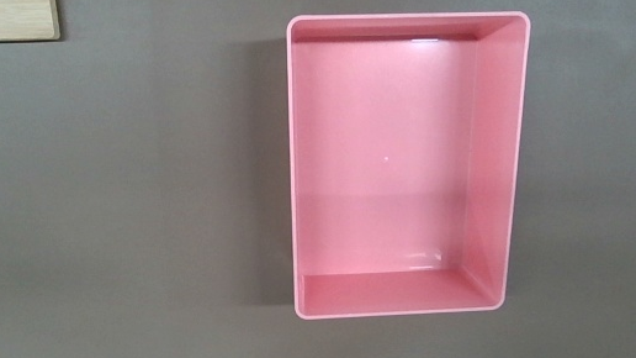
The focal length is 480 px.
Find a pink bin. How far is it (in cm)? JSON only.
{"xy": [404, 101], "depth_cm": 58.0}
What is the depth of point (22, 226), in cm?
59.7
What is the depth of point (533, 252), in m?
0.64
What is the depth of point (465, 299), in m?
0.56
